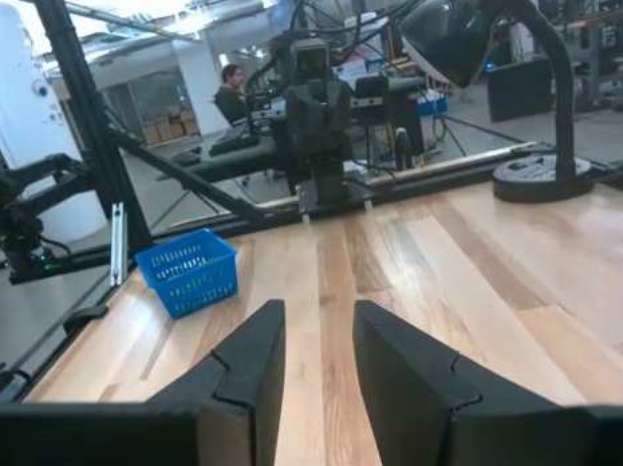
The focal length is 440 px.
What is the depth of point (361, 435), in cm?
30.5
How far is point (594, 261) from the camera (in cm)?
42.8
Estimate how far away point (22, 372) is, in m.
0.485
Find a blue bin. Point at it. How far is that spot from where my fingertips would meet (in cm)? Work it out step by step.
Where the fingertips would meet: pixel (320, 314), depth ≈ 10.9 cm
Blue bin: pixel (198, 283), depth ≈ 53.2 cm
Forward = object depth - fingertip depth = 53.2 - 10.9 = 42.3 cm
Right of the fingertips ≈ -10.7 cm
Down from the fingertips ≈ 3.4 cm
Straight-line distance = √(forward² + right² + down²) = √(42.3² + (-10.7)² + 3.4²) = 43.8 cm
